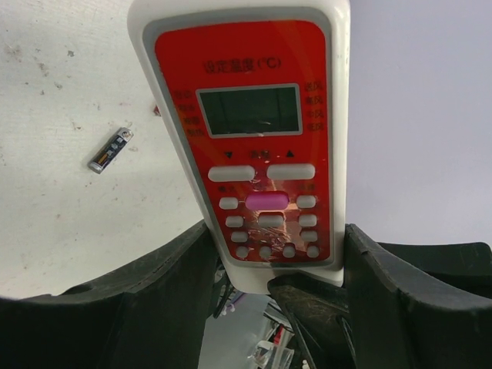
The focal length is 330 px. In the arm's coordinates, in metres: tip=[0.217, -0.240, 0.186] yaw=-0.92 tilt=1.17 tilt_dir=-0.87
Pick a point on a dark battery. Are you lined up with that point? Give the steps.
Dark battery: at (117, 142)
Going straight down, the gripper lands at: (12, 129)
Offset right in the picture: about 0.054 m
Offset up in the picture: about -0.048 m
Picture right, in the arm's axes = (cos(yaw), sin(yaw)) = (cos(-0.92), sin(-0.92)) = (0.606, -0.796)
Picture up, in the arm's axes = (-sin(yaw), cos(yaw)) = (0.796, 0.606)
Move = offset right * picture right + offset up * picture up = 0.054 * (0.606, -0.796) + (-0.048) * (0.796, 0.606) = (-0.005, -0.072) m
Goal = tip + move = (0.217, -0.240) + (-0.005, -0.072) = (0.212, -0.312) m
Distance to move = sqrt((-0.005)^2 + (-0.072)^2) = 0.072 m
Lined up (within 0.02 m)? 0.072 >= 0.02, so no
